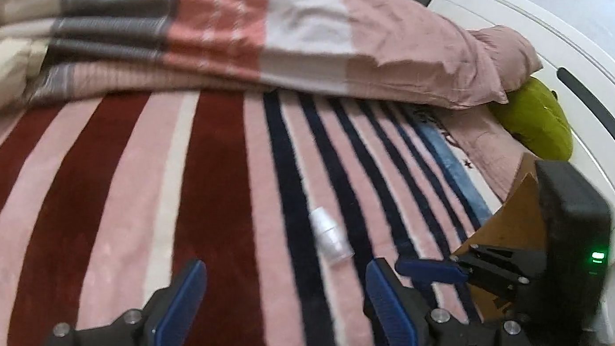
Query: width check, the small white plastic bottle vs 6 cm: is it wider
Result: No.
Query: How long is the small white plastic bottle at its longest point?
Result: Estimated 5.9 cm.
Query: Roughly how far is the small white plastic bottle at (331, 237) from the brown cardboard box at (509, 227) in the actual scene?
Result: Somewhere around 20.7 cm.
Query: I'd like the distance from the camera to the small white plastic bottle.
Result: Maybe 25.5 cm.
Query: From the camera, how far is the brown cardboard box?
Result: Roughly 22.4 cm from the viewpoint.
